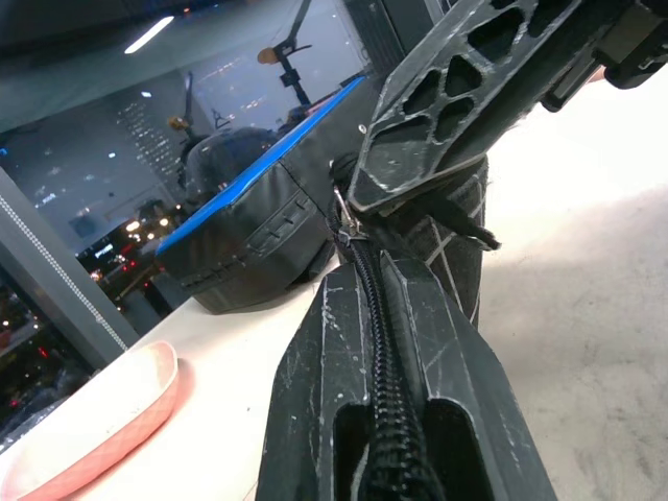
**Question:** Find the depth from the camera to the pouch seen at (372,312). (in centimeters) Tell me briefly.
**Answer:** 7.0 cm, roughly.

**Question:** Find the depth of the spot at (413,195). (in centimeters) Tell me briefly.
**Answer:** 9.3 cm, roughly.

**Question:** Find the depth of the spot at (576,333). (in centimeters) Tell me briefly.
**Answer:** 19.4 cm, roughly.

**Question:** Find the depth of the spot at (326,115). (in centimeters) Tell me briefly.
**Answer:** 48.7 cm, roughly.

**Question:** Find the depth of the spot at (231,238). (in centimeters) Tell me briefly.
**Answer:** 38.9 cm, roughly.

